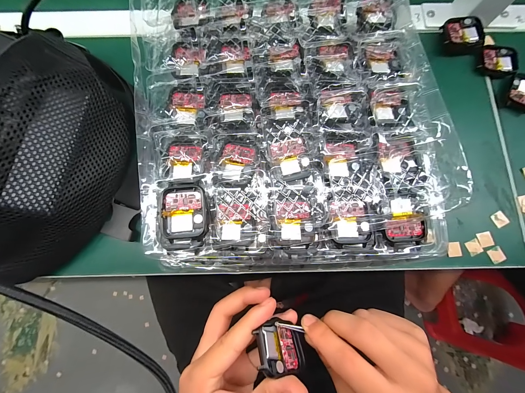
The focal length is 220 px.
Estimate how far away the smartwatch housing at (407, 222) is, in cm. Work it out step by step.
Endpoints: (405, 197), (405, 241)
True size ≈ 3.9 cm
Size in the image = 241 − 197 = 44 px
Distance from the camera = focal length × true size / size in the image = 220 × 3.9 / 44 = 19.5 cm
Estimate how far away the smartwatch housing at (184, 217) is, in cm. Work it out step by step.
Endpoints: (184, 186), (183, 248)
True size ≈ 5.3 cm
Size in the image = √((184 − 183)² + (248 − 186)²) = 62 px
Distance from the camera = focal length × true size / size in the image = 220 × 5.3 / 62 = 18.8 cm
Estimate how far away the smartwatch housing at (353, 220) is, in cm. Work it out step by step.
Endpoints: (350, 200), (350, 246)
True size ≈ 4.1 cm
Size in the image = 246 − 200 = 46 px
Distance from the camera = focal length × true size / size in the image = 220 × 4.1 / 46 = 19.6 cm
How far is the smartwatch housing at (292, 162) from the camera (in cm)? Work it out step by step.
Endpoints: (285, 139), (295, 181)
True size ≈ 3.9 cm
Size in the image = √((295 − 285)² + (181 − 139)²) = 43 px
Distance from the camera = focal length × true size / size in the image = 220 × 3.9 / 43 = 20.0 cm
